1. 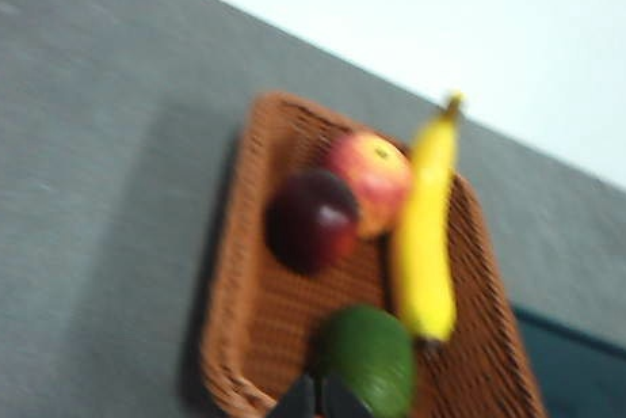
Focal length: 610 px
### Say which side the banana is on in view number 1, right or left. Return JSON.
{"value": "right"}

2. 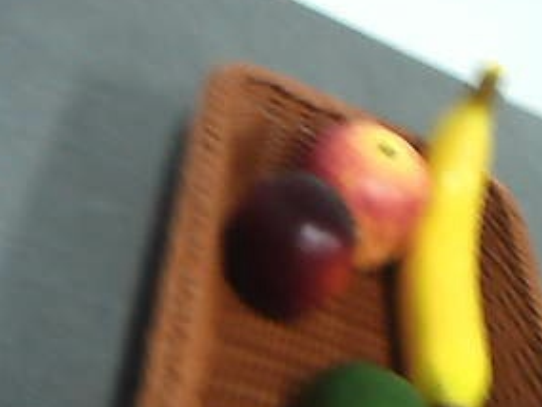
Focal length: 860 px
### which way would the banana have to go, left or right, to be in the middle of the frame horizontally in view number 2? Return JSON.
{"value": "left"}

